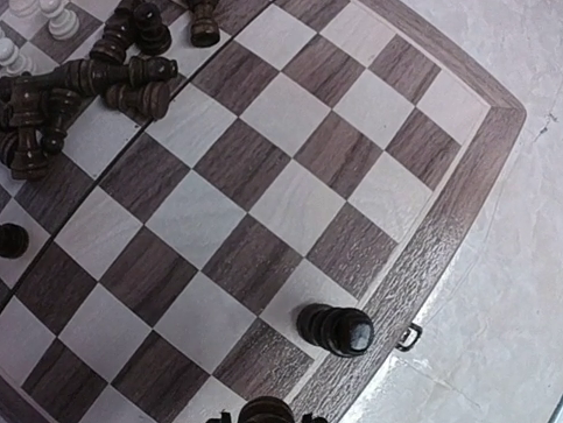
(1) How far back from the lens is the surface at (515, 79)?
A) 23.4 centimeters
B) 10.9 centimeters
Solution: A
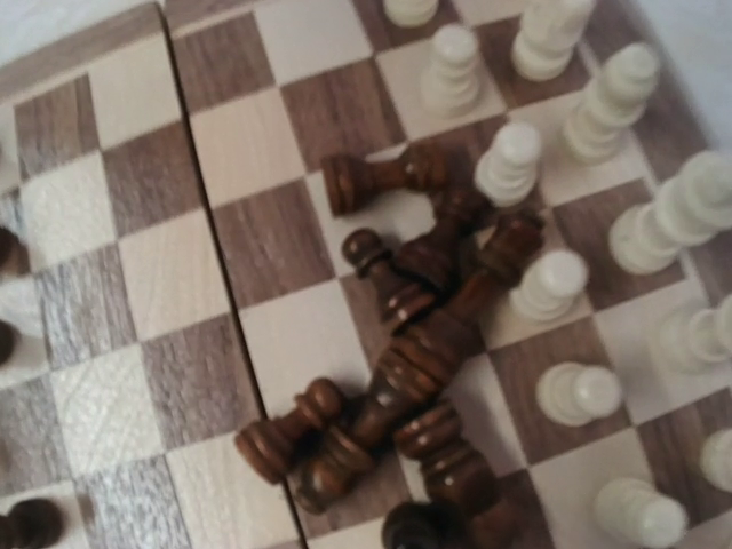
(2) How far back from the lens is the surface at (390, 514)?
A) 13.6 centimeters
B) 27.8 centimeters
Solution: A
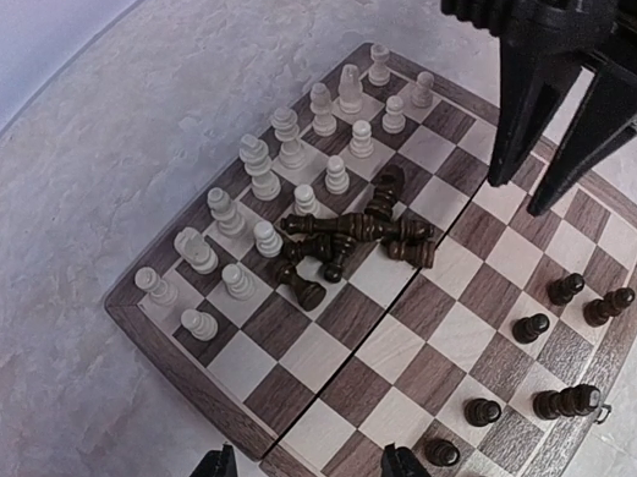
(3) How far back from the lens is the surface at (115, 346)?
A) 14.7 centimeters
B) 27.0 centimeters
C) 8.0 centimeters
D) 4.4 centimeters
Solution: B
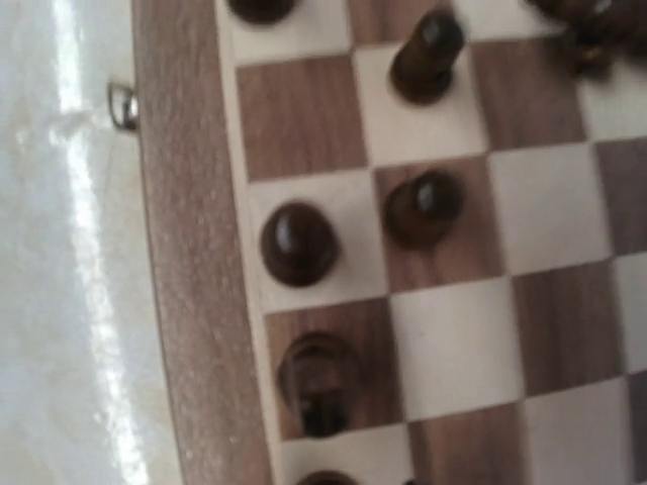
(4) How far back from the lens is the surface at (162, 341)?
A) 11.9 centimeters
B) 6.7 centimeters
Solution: A
